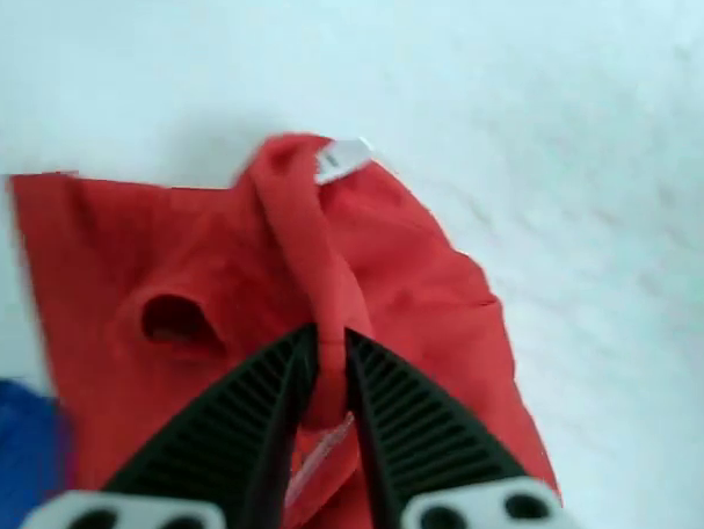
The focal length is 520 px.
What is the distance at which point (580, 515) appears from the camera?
0.23 metres

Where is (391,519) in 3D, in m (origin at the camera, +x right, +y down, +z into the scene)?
(0.006, 0.038, 0.079)

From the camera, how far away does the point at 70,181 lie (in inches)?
7.53

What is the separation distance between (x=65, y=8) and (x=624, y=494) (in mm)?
292

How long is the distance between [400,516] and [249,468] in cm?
2.6

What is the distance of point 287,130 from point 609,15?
11.2 centimetres

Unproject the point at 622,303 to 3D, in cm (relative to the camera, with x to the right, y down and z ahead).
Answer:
(10.3, 1.5, 20.0)

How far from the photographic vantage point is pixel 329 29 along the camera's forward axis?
0.17m

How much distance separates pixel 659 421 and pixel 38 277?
0.834ft

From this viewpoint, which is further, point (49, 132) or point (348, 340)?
point (49, 132)

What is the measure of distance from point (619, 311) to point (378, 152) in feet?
0.36

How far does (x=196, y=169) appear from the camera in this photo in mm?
194

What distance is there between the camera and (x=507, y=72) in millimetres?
176

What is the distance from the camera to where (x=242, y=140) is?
0.622 ft

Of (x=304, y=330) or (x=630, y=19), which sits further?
(x=630, y=19)

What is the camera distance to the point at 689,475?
22.4cm

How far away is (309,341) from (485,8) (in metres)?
0.12

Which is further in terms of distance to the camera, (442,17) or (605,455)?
(605,455)

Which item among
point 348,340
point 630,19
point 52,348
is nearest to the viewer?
point 348,340

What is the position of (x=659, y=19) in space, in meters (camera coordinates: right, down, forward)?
(0.098, -0.078, 0.167)

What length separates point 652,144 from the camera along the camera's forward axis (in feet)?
0.59

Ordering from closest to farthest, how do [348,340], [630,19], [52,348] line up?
[348,340] < [630,19] < [52,348]

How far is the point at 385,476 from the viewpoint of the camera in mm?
85
